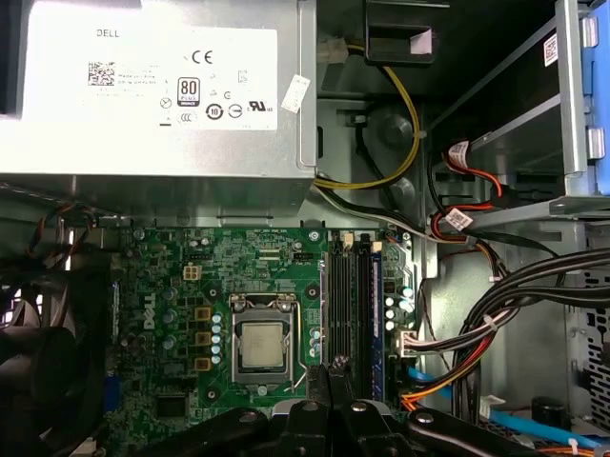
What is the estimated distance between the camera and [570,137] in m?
0.156

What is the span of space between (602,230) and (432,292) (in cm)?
14.1

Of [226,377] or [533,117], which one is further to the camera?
[226,377]

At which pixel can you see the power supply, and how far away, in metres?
(152, 86), 0.149 metres

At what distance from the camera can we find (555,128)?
0.195 m

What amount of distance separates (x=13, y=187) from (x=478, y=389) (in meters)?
0.280

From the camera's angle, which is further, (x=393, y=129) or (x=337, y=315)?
(x=393, y=129)

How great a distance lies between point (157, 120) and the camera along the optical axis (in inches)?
5.83

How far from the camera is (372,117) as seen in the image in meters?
0.313

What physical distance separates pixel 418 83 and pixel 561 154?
107 millimetres

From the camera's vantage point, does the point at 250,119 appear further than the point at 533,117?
No

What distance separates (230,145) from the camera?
0.491 ft

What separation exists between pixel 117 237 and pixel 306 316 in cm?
15.2

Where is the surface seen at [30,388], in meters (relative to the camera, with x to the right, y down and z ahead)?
(-0.120, 0.068, 0.163)

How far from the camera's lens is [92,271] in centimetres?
21.8

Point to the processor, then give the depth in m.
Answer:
[261, 344], 0.278 m

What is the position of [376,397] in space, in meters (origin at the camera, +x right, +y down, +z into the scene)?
(0.051, 0.118, 0.267)

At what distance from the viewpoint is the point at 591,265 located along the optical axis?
8.45 inches

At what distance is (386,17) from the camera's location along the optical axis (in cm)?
16.0
